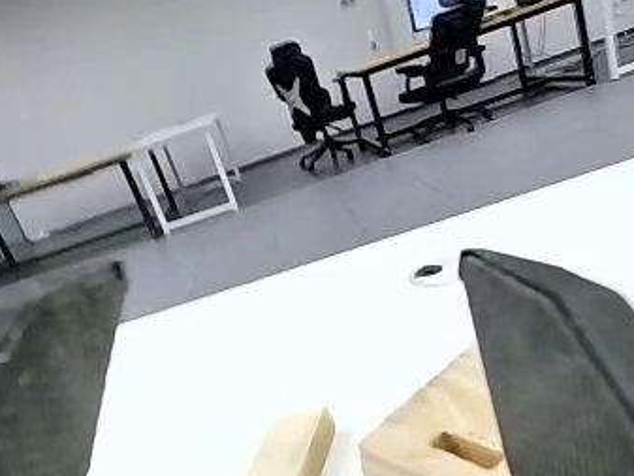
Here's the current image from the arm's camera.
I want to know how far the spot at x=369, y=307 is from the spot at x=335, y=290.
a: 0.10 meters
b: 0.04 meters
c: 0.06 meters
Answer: c
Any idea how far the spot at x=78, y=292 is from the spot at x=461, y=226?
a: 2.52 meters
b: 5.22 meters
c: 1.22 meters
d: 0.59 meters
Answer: d
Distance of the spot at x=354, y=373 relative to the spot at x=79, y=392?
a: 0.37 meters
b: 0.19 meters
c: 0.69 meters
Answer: a
